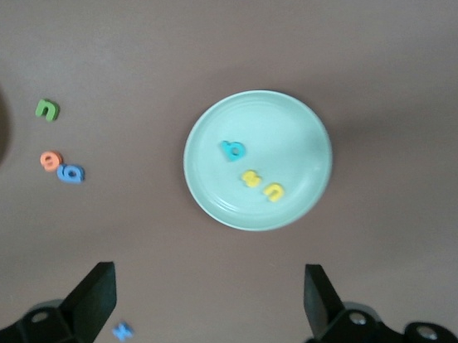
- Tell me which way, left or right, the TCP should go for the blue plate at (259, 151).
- Should be right.
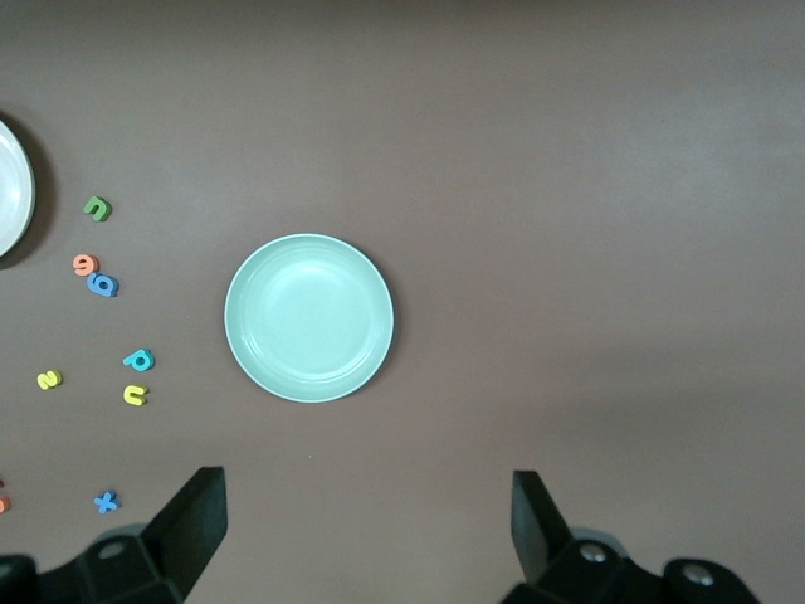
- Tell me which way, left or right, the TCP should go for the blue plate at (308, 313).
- Should be left.
